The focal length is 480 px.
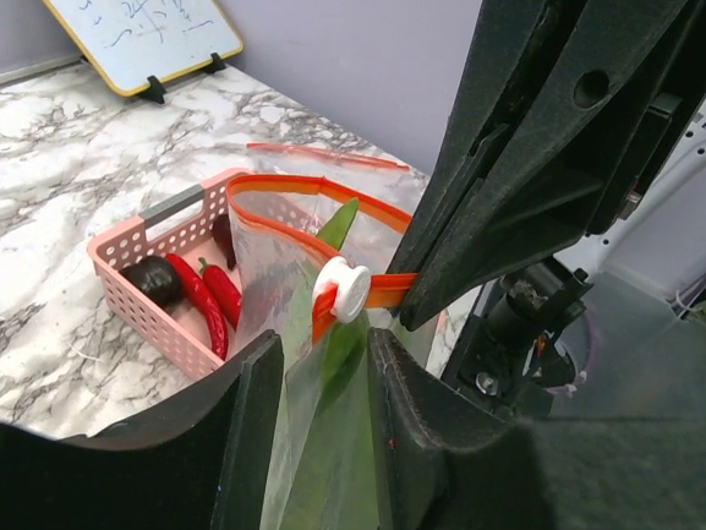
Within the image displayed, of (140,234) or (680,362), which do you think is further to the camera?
(680,362)

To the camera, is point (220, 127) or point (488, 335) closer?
point (488, 335)

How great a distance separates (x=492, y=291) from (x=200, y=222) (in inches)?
15.41

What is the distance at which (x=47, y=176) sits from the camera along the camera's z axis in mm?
571

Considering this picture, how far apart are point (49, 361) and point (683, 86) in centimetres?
48.8

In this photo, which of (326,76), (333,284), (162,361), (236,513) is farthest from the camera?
(326,76)

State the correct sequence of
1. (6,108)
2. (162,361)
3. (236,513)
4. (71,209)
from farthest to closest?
(6,108)
(71,209)
(162,361)
(236,513)

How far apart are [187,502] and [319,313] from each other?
6.7 cm

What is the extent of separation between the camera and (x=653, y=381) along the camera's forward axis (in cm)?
63.5

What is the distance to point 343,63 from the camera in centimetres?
82.3

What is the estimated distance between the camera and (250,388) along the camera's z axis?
99 millimetres

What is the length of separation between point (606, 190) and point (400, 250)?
2.97 inches

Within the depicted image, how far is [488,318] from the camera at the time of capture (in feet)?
1.96

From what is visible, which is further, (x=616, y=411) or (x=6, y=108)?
(x=6, y=108)

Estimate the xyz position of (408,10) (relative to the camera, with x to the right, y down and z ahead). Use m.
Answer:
(0.083, -0.382, 0.729)

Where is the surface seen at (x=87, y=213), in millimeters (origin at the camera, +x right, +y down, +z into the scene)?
(-309, -60, 552)

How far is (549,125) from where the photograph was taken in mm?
127

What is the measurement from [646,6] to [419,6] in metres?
0.69

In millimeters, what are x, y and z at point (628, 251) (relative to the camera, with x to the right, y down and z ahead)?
(444, -21, 775)

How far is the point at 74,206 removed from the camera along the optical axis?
553 mm

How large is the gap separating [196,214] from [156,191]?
92 mm

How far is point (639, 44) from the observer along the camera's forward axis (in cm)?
11.5

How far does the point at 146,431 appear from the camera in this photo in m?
0.07
